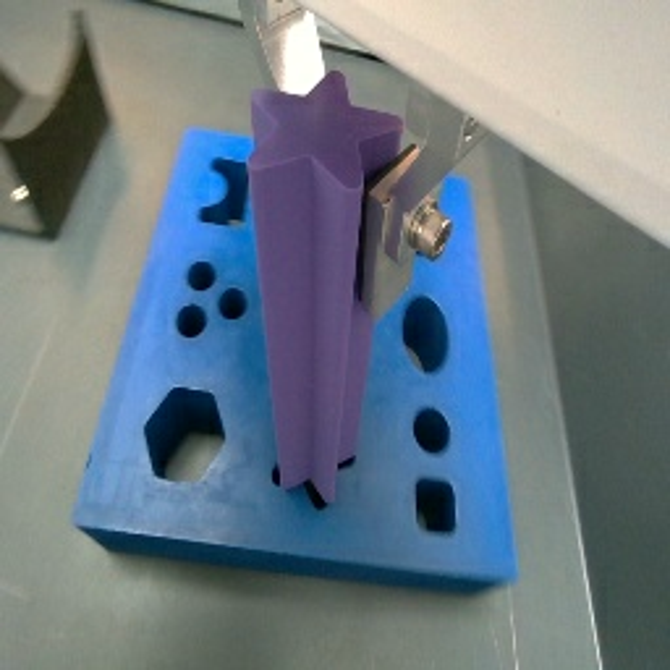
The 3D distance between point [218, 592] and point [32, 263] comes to 23.6 centimetres.
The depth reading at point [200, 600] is 23.5 centimetres.
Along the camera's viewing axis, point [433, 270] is 28.8 centimetres out.
